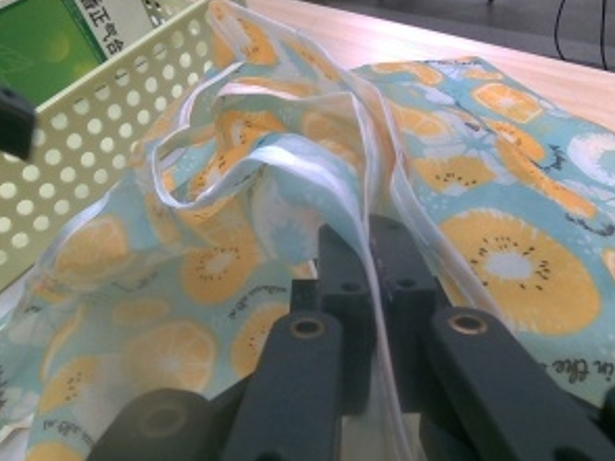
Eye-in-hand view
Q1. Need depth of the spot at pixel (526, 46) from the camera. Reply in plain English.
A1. Roughly 135.1 cm from the viewpoint.

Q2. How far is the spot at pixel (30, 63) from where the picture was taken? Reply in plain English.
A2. Depth: 35.1 cm.

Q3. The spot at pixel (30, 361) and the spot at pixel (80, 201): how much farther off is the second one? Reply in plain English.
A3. 7.2 cm.

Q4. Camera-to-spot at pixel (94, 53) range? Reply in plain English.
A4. It's 37.8 cm away.

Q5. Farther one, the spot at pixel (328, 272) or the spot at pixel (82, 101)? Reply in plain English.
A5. The farther one is the spot at pixel (82, 101).

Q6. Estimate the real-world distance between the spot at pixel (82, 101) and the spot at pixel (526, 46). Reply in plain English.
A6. It comes to 143.3 cm.

